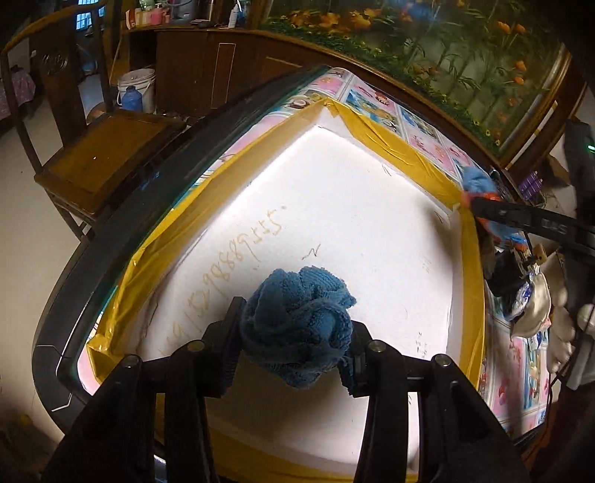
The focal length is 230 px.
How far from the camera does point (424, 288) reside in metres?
0.174

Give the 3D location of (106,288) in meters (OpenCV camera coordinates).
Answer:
(-0.110, 0.027, 0.107)

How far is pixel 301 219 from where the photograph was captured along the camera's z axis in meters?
0.172

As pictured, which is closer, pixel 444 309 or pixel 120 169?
pixel 444 309

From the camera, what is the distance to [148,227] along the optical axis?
0.138 m

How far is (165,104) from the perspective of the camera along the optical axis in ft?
3.934

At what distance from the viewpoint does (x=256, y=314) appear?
0.300 feet

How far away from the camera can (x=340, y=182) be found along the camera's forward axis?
20.8 centimetres

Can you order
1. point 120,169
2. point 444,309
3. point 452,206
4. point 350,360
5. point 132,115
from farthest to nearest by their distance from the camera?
point 132,115
point 120,169
point 452,206
point 444,309
point 350,360

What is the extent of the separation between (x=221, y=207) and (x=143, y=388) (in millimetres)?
118

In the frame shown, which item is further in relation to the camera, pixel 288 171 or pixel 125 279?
pixel 288 171

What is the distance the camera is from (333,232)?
6.86 inches

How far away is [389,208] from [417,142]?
279mm

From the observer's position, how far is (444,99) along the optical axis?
2.901ft

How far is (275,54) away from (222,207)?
130.5 centimetres

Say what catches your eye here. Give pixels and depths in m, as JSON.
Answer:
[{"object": "crumpled dark blue towel", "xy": [298, 327], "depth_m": 0.085}, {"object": "white box", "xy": [335, 208], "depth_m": 0.188}, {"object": "yellow-taped foam box", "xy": [372, 208], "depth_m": 0.203}]

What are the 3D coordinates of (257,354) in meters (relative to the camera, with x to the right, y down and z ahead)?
(-0.012, 0.045, 0.085)

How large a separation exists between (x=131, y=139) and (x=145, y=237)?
0.609m
